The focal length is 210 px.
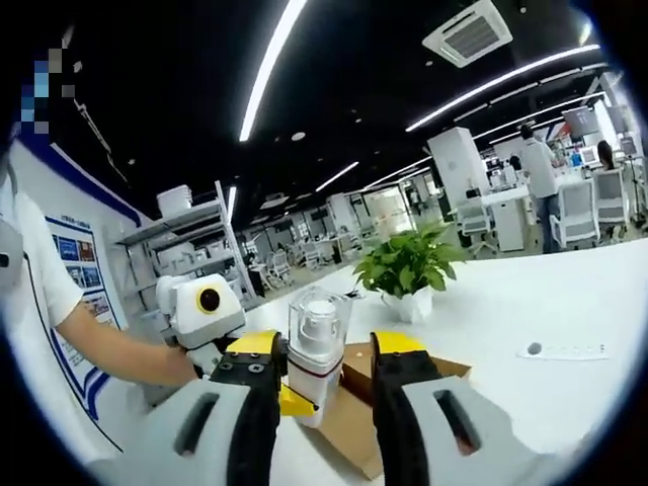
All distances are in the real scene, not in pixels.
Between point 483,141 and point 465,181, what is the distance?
1872 mm

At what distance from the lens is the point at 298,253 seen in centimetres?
624.3

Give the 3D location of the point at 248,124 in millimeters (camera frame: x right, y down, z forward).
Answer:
(-880, -1318, 2073)

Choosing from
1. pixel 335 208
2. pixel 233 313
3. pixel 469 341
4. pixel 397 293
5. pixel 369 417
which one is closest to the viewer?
pixel 233 313

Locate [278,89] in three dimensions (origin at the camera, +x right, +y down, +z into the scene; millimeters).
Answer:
(-513, -1647, 1889)

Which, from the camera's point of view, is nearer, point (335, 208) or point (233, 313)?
point (233, 313)

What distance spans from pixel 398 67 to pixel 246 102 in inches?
72.62

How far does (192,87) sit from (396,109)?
3.088 m

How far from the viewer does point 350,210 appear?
238.09 inches

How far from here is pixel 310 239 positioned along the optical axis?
20.430 feet

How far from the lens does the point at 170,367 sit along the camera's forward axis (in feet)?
0.558

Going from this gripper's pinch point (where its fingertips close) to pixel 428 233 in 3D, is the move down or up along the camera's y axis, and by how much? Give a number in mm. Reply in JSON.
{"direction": "up", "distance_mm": 75}

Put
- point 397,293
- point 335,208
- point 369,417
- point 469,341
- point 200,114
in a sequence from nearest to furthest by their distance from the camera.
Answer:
point 369,417 → point 469,341 → point 397,293 → point 200,114 → point 335,208

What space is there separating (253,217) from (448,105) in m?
5.564

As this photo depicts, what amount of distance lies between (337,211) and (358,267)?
5.387 meters

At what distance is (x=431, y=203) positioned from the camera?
5.338 metres

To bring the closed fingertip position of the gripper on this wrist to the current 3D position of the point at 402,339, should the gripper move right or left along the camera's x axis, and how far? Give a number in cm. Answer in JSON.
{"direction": "right", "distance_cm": 2.7}

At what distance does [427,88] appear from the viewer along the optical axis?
242.5cm

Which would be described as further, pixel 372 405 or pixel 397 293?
pixel 397 293

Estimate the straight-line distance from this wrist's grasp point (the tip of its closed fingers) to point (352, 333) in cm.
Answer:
71.6

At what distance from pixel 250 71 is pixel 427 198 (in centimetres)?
526.3

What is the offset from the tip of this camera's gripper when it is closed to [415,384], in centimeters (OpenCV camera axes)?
(2.1, -0.3, -6.9)

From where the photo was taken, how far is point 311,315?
0.098m

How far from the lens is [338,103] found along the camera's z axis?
8.309ft

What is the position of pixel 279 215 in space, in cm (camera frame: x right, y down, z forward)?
(-133.6, -70.6, 613.7)

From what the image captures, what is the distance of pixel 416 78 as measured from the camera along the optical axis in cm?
214.1

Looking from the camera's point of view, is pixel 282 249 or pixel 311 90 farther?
pixel 282 249
